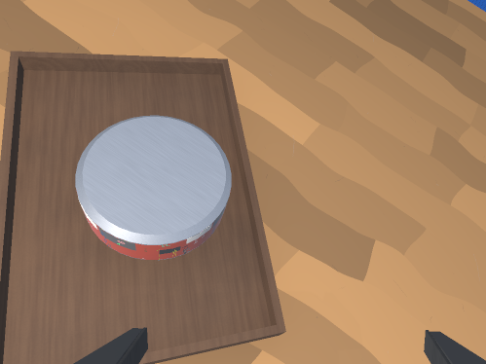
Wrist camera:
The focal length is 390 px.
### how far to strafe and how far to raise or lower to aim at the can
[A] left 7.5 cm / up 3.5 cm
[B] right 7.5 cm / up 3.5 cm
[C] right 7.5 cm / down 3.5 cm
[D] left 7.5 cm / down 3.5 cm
A

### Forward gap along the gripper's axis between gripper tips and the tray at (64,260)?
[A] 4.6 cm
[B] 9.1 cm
B

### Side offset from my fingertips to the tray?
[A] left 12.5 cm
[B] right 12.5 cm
A

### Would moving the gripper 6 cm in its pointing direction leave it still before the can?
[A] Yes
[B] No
A

